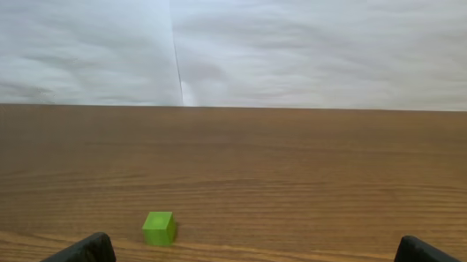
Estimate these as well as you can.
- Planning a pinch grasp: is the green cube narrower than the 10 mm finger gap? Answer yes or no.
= No.
